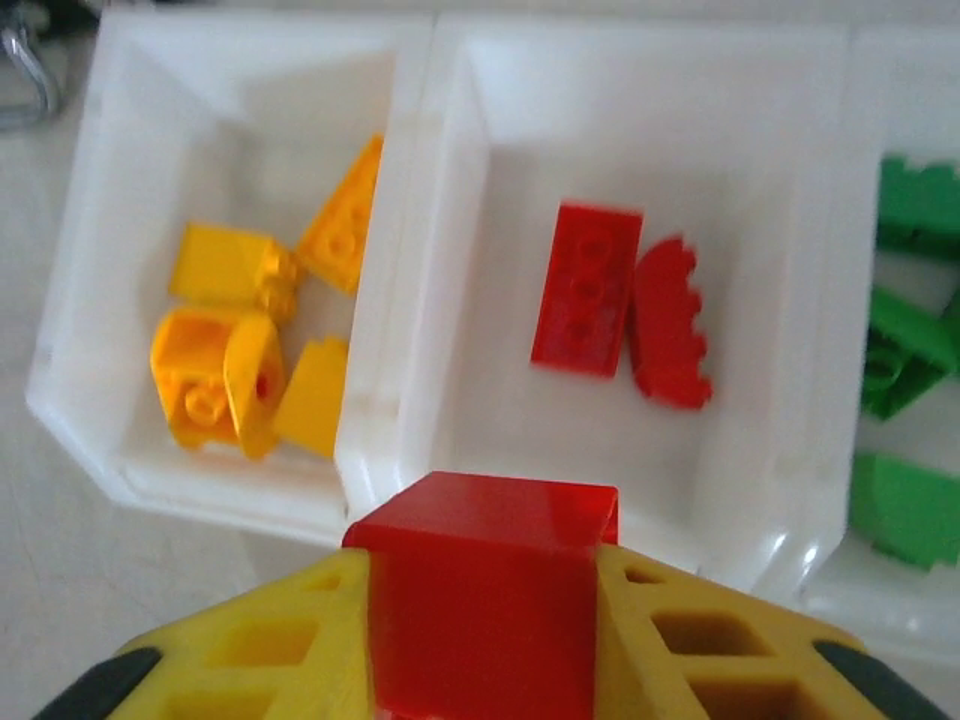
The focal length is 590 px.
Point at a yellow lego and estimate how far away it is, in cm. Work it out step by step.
Location: (228, 266)
Endpoints: (179, 257), (297, 284)
Size in the image = √((297 − 179)² + (284 − 257)²) = 121 px
Physical size ≈ 4.8 cm
Distance = focal length × physical size / size in the image = 590 × 4.8 / 121 = 23.4 cm
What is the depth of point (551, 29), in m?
0.177
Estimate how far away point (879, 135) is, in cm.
16.0
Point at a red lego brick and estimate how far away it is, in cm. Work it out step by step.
Location: (585, 303)
Endpoints: (572, 371), (601, 209)
Size in the image = √((601 − 572)² + (371 − 209)²) = 165 px
Physical size ≈ 6.3 cm
Distance = focal length × physical size / size in the image = 590 × 6.3 / 165 = 22.5 cm
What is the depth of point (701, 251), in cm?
23.8
